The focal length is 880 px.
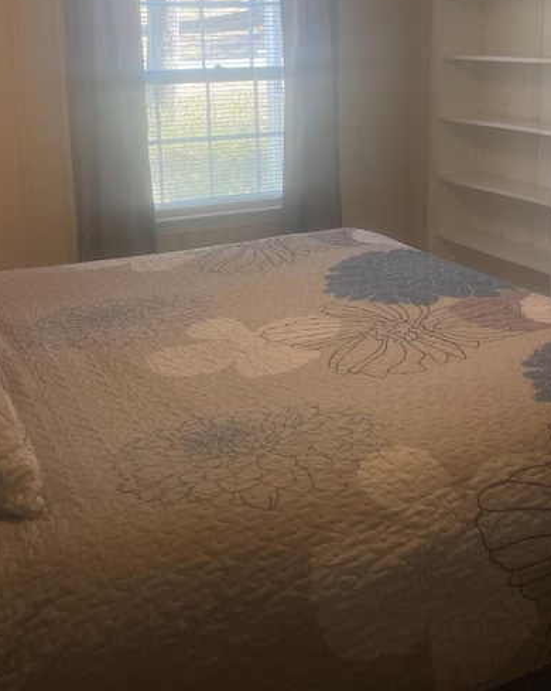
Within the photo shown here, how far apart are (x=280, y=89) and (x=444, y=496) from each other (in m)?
3.10

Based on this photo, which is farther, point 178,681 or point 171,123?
point 171,123

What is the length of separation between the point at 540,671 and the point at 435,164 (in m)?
3.17

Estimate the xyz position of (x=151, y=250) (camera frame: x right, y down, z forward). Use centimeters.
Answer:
(-56, -43, 397)

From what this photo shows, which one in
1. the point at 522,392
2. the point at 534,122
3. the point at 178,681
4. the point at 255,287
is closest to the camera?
the point at 178,681

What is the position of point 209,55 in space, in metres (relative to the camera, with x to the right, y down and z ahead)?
(-0.31, -1.34, 4.00)

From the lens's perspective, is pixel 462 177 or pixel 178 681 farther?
pixel 462 177

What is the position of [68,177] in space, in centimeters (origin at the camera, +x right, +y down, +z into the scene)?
(-91, -74, 386)

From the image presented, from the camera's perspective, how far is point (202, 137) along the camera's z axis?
4121 mm

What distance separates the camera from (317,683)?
137cm

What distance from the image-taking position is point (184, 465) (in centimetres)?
154

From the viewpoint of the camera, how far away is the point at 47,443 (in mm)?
1646

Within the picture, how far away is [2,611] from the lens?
4.17 feet

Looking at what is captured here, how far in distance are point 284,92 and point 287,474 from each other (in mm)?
2958

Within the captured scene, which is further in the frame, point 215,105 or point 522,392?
point 215,105

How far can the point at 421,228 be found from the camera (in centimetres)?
457

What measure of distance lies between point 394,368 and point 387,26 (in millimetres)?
2913

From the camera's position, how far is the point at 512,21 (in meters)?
3.98

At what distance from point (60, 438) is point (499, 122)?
9.86 feet

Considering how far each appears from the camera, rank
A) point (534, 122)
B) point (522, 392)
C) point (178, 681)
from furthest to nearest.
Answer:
point (534, 122) > point (522, 392) > point (178, 681)

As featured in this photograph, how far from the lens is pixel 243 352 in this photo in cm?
209

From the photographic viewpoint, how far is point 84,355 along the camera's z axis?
2084mm

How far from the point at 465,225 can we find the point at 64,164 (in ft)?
6.58
